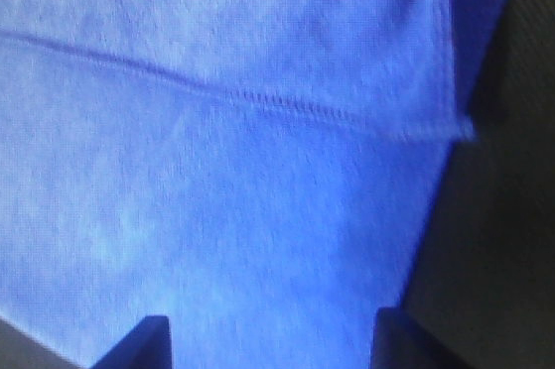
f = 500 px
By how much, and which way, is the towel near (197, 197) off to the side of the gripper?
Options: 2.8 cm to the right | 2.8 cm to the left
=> 2.8 cm to the left
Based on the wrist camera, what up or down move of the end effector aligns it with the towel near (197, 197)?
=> 0.5 cm up
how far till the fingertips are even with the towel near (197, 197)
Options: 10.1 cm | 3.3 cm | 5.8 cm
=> 10.1 cm
